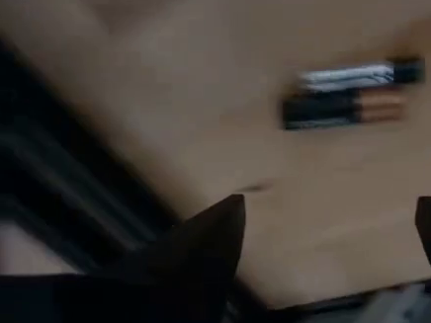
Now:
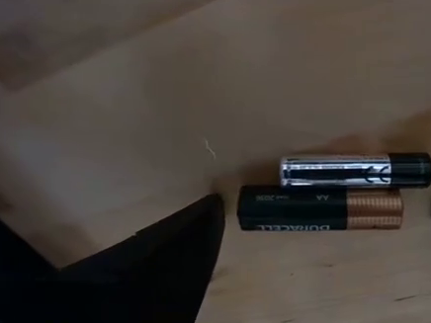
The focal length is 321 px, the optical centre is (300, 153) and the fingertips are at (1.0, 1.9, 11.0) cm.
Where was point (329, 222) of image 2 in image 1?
[346, 116]
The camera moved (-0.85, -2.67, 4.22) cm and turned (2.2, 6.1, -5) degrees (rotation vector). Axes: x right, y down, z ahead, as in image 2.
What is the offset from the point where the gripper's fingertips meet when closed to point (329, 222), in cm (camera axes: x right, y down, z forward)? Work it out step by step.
In image 1: (346, 116)
Lens distortion: small
Corrected for the turn = (346, 116) rotated by (-2.2, -6.1, 5) degrees = (314, 131)
Parallax in y = 131 - 222 = -91 px
Pixels from centre = 131 - 153 = -22 px
Depth = (focal length · move down - pixels from centre · move ahead) / parallax = (321 · (-2.67) - (-22) · 4.22) / (-91) = (-857.07 - (-92.84)) / (-91) = -764.23 / (-91) = 8.4 cm
Right of the camera = (x - centre x) · depth / focal length = (329 - 300) · 8.4 / 321 = 0.8 cm
Down from the camera = (y - centre y) · depth / focal length = (222 - 153) · 8.4 / 321 = 1.8 cm
From the fingertips = (right, down, depth) - fingertips = (0.8, 1.8, 8.4) - (1.0, 1.9, 11.0) = (-0.2, -0.1, -2.6) cm
Between the fingers? yes
